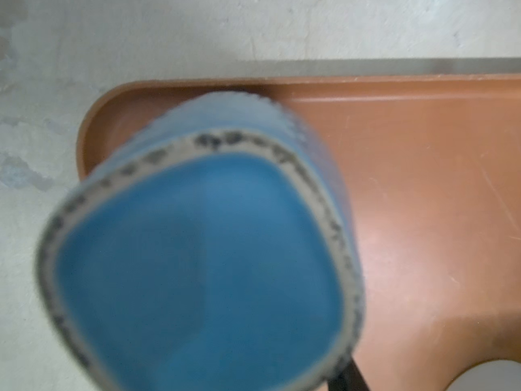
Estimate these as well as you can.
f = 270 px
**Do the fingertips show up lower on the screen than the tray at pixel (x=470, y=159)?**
yes

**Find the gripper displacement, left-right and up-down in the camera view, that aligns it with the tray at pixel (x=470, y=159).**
10.4 centimeters to the right, 3.6 centimeters up

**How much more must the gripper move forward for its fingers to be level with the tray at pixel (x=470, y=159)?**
~8.8 centimeters

